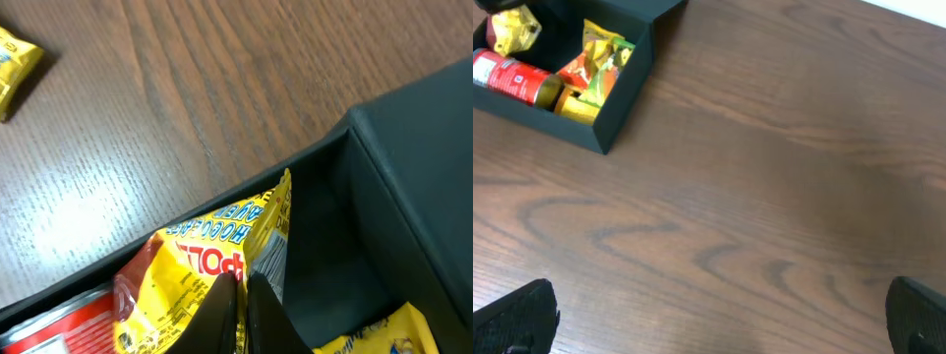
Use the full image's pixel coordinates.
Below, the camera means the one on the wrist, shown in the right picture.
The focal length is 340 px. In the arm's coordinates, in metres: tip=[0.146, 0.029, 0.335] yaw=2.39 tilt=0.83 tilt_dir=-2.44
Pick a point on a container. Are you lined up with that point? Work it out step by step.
Container: at (610, 111)
Going straight down, the gripper lands at: (682, 317)
Error right in the image ≈ -0.103 m
Error up in the image ≈ 0.240 m
Image right, in the arm's axes = (cos(yaw), sin(yaw)) = (cos(2.39), sin(2.39)) = (-0.731, 0.683)
Image up, in the arm's axes = (-sin(yaw), cos(yaw)) = (-0.683, -0.731)
Move = error right × image right + error up × image up = -0.103 × (-0.731, 0.683) + 0.240 × (-0.683, -0.731) = (-0.089, -0.246) m
Target = tip + move = (0.146, 0.029) + (-0.089, -0.246) = (0.057, -0.217) m
Distance to move = √((-0.089)² + (-0.246)²) = 0.262 m
Lined up (within 0.02 m)? 0.262 ≥ 0.02, so no
